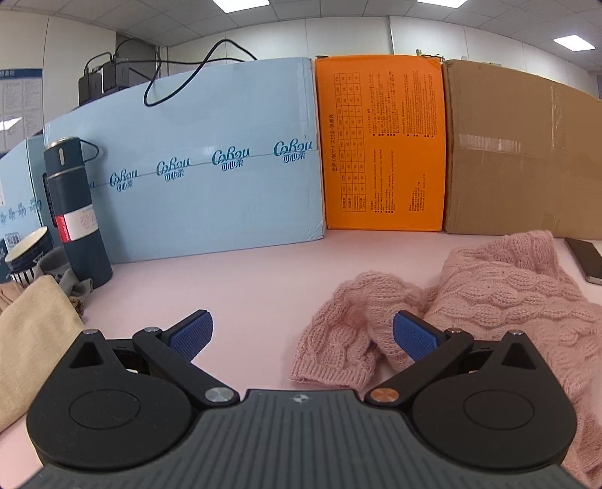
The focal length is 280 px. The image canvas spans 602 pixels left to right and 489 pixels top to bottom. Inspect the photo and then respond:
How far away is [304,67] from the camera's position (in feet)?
1.09

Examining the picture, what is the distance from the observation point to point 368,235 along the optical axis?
17.42 inches

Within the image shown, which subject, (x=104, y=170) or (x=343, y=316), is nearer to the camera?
(x=343, y=316)

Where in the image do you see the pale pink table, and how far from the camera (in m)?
(240, 278), 0.341 m

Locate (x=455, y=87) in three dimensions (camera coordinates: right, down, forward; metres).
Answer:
(0.232, -0.244, 0.329)

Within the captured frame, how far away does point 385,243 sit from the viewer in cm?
40.7

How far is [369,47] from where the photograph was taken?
3.08m

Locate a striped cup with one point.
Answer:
(26, 256)

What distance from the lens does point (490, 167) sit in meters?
0.36

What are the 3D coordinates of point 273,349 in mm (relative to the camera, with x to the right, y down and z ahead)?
(-22, 83, 222)

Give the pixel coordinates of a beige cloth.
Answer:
(33, 339)

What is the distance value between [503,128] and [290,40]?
13.270ft

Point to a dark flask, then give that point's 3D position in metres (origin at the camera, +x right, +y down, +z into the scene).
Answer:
[75, 211], at (-0.307, -0.051, 0.292)

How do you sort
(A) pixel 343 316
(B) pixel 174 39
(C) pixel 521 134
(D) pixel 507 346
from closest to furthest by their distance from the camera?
(D) pixel 507 346 → (A) pixel 343 316 → (C) pixel 521 134 → (B) pixel 174 39

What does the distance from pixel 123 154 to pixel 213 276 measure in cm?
22.7

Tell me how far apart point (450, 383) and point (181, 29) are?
14.398ft

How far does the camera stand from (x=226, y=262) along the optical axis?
15.34 inches

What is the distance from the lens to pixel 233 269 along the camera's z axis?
368 millimetres

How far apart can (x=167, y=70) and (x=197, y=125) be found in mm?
4238

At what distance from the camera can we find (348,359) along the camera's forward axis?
187 millimetres

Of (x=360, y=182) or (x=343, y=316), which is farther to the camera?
(x=360, y=182)
